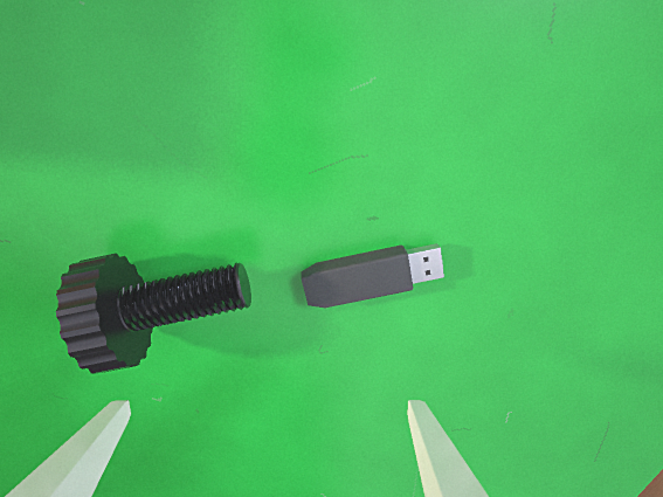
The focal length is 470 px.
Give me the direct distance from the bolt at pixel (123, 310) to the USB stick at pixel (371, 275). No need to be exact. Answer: 83 millimeters
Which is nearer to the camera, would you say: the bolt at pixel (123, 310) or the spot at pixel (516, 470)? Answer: the bolt at pixel (123, 310)
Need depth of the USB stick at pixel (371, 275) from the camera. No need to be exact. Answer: 166 millimeters
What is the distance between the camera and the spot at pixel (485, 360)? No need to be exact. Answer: 194 millimeters
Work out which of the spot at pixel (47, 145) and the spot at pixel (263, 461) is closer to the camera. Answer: the spot at pixel (47, 145)
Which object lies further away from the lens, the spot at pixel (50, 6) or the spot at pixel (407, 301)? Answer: the spot at pixel (407, 301)
